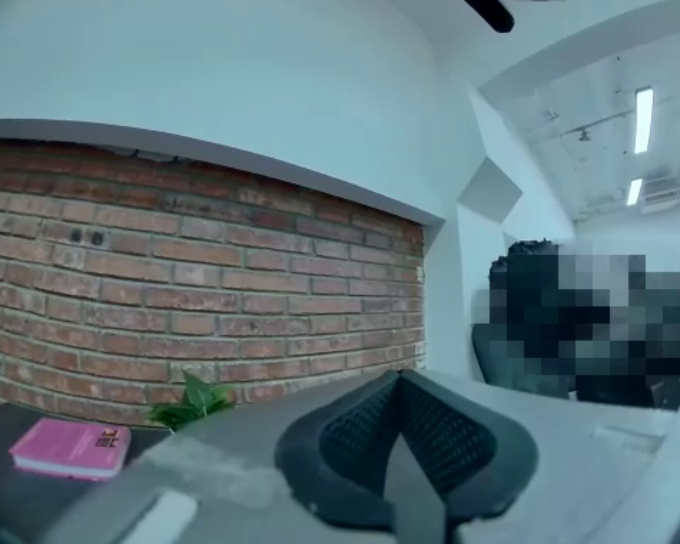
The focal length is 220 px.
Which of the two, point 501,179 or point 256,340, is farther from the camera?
point 501,179

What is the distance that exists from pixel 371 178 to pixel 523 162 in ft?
7.18

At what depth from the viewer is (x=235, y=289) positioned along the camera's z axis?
54.9cm

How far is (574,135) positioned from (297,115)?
348.7cm

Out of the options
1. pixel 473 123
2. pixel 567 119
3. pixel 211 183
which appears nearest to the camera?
pixel 211 183

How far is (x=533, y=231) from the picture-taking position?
50.31 inches

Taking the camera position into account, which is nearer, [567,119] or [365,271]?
[365,271]

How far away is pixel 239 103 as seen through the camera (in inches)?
17.39

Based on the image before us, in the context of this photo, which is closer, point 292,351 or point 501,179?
point 292,351

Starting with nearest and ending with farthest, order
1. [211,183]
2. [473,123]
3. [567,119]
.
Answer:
[211,183]
[473,123]
[567,119]

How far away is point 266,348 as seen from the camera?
564 mm

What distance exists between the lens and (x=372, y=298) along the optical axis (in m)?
0.72

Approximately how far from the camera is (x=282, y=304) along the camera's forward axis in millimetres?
597

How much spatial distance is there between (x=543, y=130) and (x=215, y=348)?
358.4cm

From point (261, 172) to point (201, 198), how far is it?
0.17 meters

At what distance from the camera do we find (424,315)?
812 millimetres

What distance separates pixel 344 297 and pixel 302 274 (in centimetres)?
14.8

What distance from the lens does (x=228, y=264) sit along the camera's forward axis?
0.55 meters

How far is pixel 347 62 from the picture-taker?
597mm

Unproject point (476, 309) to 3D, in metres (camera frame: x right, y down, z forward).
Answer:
(0.486, 0.147, 0.670)

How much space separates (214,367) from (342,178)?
0.59m

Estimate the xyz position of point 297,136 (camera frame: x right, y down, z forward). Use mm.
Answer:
(-125, -345, 506)

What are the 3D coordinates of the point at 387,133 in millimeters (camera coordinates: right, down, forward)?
(146, -485, 650)
